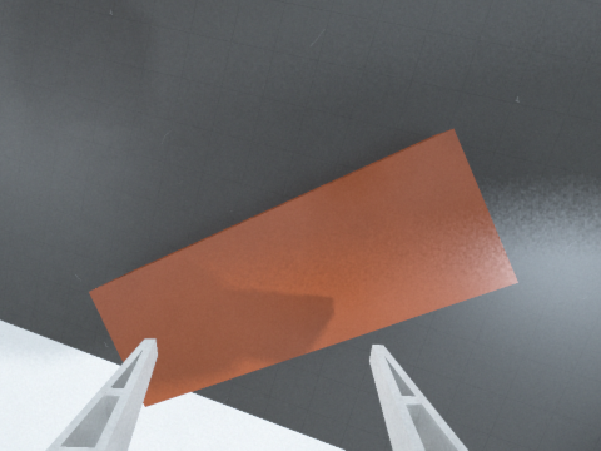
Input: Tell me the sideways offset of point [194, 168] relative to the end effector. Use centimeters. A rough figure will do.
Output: 3 cm left.
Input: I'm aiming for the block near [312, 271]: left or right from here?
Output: Right.
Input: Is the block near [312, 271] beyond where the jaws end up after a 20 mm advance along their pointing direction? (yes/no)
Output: Yes.
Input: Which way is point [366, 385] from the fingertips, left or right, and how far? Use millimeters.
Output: 45 mm right.
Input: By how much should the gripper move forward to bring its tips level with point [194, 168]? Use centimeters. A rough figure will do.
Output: 8 cm.
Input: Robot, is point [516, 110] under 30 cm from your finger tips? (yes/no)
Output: Yes.
